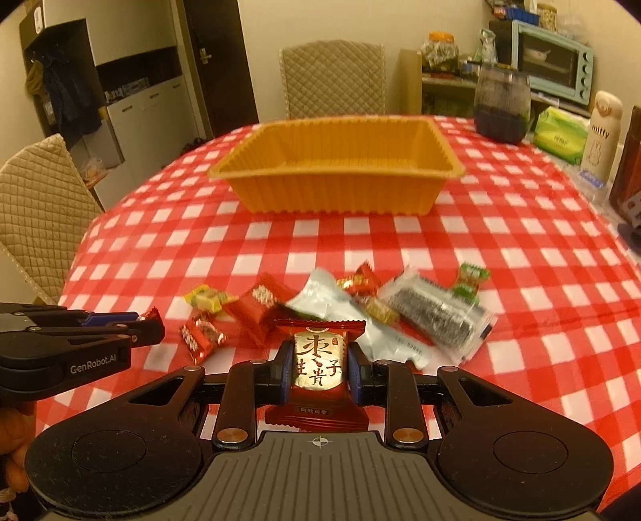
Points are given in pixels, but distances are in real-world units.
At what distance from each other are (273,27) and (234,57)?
1.818 meters

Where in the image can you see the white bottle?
(603, 132)

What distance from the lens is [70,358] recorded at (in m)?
0.093

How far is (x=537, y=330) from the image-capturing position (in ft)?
0.656

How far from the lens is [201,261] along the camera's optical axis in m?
0.309

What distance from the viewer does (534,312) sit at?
213mm

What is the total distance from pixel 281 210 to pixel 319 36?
1.269 meters

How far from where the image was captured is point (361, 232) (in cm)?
31.2

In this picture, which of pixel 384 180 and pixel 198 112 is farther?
pixel 198 112

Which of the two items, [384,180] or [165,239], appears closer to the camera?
[384,180]

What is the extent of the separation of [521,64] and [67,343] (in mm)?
1457

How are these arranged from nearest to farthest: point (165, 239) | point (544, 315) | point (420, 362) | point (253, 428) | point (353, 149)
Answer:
point (253, 428), point (420, 362), point (544, 315), point (165, 239), point (353, 149)

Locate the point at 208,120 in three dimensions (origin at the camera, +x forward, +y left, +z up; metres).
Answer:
(2.891, 1.256, 1.768)

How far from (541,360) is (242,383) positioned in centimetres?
22.3

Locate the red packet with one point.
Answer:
(318, 367)

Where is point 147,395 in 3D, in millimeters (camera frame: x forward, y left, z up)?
(70, 49, -34)

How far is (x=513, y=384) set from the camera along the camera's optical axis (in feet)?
0.570

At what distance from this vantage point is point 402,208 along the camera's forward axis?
0.316m

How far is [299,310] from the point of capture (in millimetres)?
208
